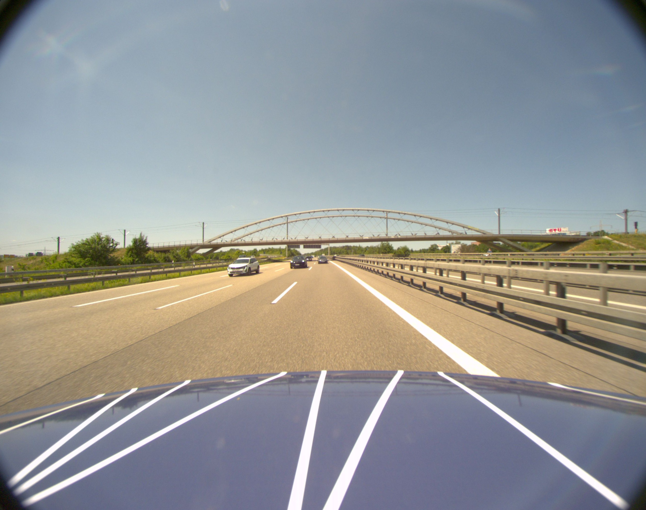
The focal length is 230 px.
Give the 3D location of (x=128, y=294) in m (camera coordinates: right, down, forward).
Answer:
(-10.26, 1.96, 11.91)

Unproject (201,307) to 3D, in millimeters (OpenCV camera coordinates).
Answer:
(-4346, 1765, 8026)

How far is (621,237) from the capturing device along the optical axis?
5364cm

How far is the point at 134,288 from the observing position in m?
14.9

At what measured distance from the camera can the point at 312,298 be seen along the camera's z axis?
8.80m

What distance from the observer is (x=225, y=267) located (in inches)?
1366

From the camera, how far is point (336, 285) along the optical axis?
11935 mm

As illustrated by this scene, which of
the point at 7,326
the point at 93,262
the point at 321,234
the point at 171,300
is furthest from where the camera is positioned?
the point at 321,234

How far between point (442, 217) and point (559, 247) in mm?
33075

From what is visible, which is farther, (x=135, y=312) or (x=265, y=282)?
(x=265, y=282)

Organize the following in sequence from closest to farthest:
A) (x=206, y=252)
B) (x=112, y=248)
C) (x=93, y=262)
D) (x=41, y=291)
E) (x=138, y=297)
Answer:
(x=138, y=297) < (x=41, y=291) < (x=93, y=262) < (x=112, y=248) < (x=206, y=252)

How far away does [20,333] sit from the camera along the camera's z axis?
227 inches

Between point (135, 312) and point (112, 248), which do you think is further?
point (112, 248)

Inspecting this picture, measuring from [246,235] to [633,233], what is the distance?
338 ft

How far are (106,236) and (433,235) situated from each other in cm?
6591

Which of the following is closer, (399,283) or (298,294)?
(298,294)

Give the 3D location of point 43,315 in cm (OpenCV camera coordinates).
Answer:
(-956, 198, 772)

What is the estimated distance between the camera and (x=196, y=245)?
72.9 metres

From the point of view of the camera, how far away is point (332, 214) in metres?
72.4

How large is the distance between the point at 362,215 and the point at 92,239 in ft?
198

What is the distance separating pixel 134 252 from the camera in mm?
40661

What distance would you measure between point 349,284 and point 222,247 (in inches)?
3035

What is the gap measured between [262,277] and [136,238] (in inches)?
1483
